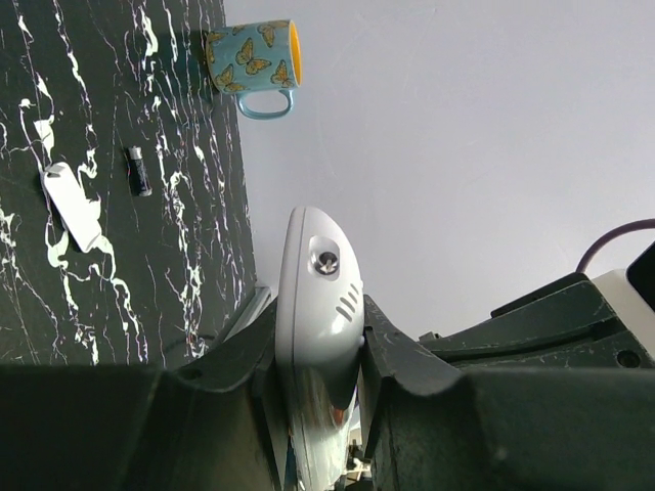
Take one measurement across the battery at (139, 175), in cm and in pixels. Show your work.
Real size ≈ 4.2 cm
Endpoints: (132, 147), (145, 196)
Size in pixels = √((145 − 132)² + (196 − 147)²) = 51 px
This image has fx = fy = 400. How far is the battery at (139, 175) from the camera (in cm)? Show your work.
Distance = focal length × real size / size in pixels = 400 × 4.2 / 51 = 32.9 cm
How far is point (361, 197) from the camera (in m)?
0.734
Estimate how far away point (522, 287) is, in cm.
75.1
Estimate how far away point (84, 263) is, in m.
0.280
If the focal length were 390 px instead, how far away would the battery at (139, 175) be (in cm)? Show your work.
Distance = focal length × real size / size in pixels = 390 × 4.2 / 51 = 32.1 cm
